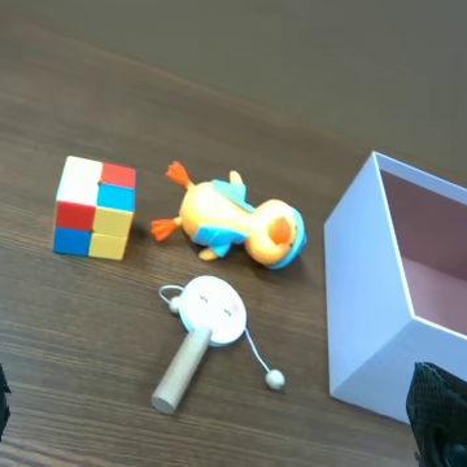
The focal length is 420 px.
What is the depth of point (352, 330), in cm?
28.3
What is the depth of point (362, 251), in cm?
31.2
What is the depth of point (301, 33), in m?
0.54
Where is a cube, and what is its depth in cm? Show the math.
Pixel: (95, 193)
Edge pixels: (88, 254), (100, 163)
Size in pixels = √((100 - 88)² + (254 - 163)²) = 92 px
True size ≈ 6.5 cm
Depth = focal length · true size / size in pixels = 420 · 6.5 / 92 = 29.7 cm
